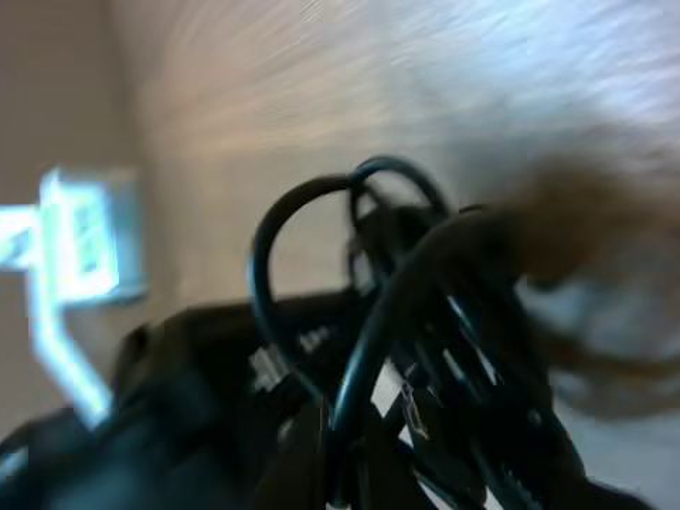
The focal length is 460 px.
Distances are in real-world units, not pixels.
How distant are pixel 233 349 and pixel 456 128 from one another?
0.118 m

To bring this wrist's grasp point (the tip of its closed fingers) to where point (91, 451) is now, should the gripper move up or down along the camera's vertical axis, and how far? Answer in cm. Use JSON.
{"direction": "down", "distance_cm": 2.5}

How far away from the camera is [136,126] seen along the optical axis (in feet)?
2.310

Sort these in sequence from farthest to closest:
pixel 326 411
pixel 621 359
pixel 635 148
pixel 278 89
1. pixel 278 89
2. pixel 621 359
3. pixel 635 148
4. pixel 326 411

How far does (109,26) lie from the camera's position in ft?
2.230

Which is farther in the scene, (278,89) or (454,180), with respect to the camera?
(278,89)

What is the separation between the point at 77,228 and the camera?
13.1 cm

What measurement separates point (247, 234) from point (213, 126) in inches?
4.00

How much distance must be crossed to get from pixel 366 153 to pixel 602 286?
0.128 m

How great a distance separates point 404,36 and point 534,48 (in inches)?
2.46

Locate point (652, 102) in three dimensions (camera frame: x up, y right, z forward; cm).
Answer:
(4.1, 8.3, 12.1)

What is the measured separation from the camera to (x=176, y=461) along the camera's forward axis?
13.7cm

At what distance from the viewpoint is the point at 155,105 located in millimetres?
573

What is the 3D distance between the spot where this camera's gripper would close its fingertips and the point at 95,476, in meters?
0.090

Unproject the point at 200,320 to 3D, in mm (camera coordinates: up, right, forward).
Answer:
(-23, -49, 161)

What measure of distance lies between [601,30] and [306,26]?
0.163 m

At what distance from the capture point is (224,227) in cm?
46.8

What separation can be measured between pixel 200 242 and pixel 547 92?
491mm

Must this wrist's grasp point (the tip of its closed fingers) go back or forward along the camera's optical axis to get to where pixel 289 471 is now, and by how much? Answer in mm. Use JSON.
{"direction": "back", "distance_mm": 31}

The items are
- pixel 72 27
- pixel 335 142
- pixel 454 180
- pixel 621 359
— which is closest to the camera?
pixel 621 359

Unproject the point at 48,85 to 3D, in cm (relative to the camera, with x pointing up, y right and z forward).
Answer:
(25.2, -43.3, 67.8)

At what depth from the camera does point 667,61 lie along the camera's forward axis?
11.6 cm

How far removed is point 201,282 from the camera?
62.6 cm

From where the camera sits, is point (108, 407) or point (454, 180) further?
point (454, 180)

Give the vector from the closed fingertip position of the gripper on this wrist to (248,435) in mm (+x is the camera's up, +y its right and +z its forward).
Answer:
(-23, -29, 51)

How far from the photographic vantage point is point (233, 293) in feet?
1.679
